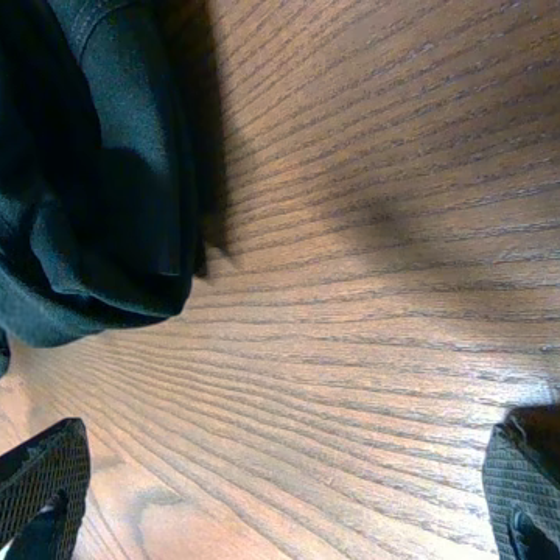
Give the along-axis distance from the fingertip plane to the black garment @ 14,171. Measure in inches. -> 2.7 inches in the pointing direction.
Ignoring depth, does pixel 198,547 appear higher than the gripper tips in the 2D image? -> No.
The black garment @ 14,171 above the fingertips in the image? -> Yes.
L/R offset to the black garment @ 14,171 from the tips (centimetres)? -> My estimate is 7.8 centimetres to the left.
